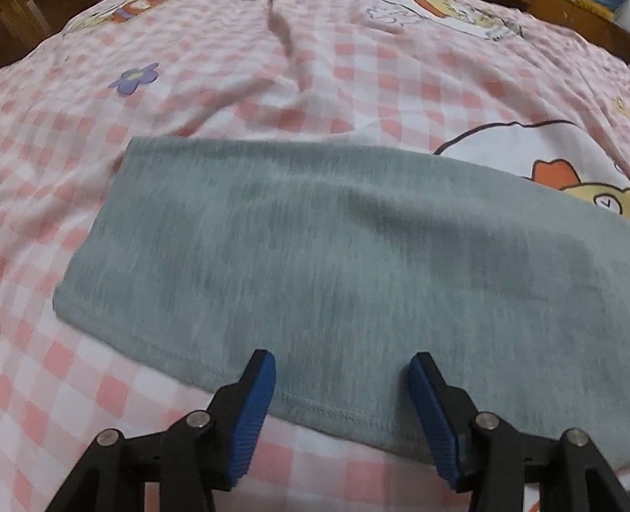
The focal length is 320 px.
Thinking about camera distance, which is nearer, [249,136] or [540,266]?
[540,266]

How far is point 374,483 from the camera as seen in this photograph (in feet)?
0.29

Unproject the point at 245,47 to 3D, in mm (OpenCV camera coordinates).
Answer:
(-71, -203, 258)

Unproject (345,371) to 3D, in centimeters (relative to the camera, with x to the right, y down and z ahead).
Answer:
(1.1, 4.4, 11.7)

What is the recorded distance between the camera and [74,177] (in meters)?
0.18

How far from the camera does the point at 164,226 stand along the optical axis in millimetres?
167

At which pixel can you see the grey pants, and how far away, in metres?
(353,263), 0.148 metres

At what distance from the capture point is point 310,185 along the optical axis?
174 mm

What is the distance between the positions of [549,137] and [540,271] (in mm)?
176

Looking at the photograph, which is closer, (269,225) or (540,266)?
(540,266)

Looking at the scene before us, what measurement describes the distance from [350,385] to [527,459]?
0.232 ft

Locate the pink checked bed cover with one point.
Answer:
[41, 211]

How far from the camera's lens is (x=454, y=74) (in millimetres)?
240

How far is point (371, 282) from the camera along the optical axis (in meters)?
0.14

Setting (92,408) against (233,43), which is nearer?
(92,408)

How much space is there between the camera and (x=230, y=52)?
0.819 feet

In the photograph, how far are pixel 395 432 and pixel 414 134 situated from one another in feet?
0.62

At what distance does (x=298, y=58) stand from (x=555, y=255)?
236mm

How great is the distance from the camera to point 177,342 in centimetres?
13.0
